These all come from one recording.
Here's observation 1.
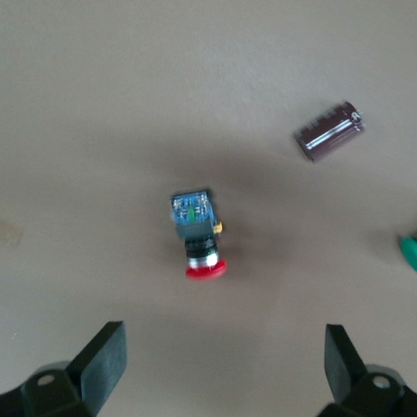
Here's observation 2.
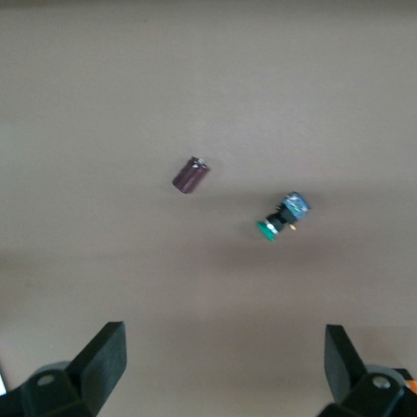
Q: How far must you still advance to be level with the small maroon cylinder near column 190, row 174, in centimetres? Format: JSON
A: {"answer_cm": 34.6}
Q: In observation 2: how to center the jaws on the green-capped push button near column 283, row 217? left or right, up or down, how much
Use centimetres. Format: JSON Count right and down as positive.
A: {"right_cm": 6.2, "down_cm": -0.6}
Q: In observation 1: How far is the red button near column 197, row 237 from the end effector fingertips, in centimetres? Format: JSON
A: {"answer_cm": 14.4}
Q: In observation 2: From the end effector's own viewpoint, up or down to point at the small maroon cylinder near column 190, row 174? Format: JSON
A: {"answer": "up"}
